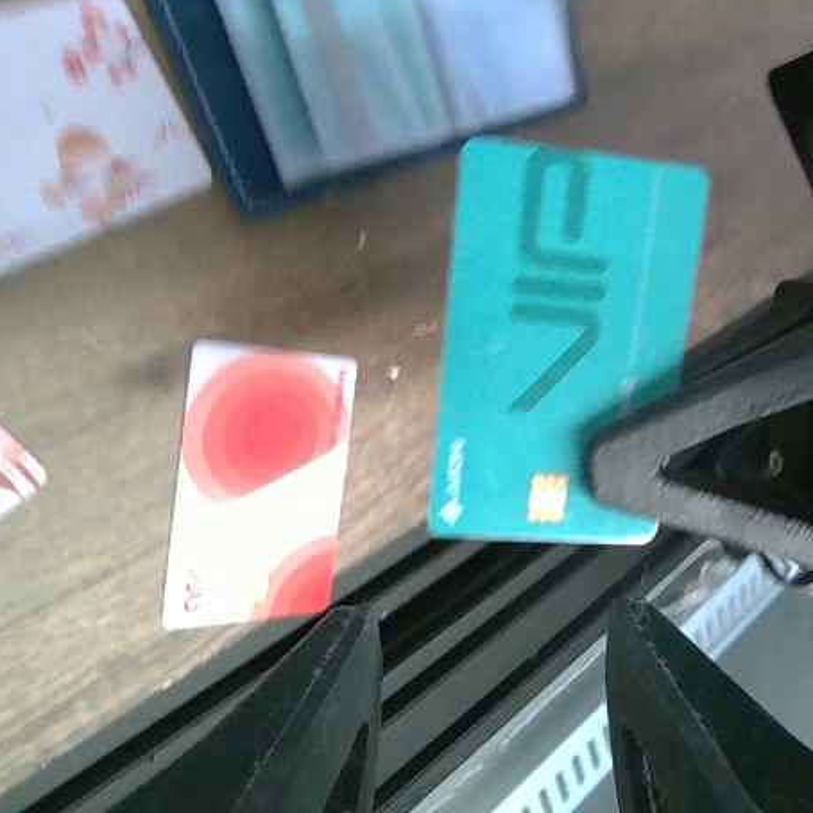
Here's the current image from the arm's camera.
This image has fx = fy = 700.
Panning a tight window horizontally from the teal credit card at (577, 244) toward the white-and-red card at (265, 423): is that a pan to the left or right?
left
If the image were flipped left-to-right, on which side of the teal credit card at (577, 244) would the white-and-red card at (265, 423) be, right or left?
right
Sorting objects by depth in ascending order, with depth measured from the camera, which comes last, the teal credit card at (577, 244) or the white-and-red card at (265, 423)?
the white-and-red card
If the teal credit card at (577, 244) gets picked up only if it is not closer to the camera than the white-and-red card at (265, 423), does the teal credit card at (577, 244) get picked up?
no
